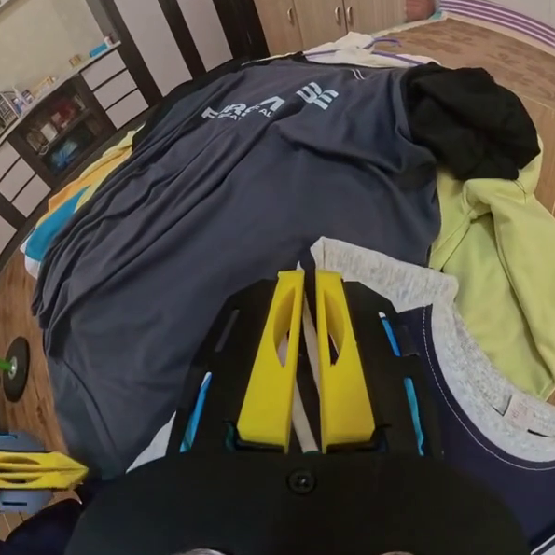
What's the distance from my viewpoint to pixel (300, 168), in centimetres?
22.5 centimetres
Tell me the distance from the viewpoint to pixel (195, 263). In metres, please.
0.232 metres
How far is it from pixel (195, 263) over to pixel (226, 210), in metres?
0.058 metres
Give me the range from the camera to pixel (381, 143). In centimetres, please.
19.2 centimetres
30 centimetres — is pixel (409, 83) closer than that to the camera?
yes
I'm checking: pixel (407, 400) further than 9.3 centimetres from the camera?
no
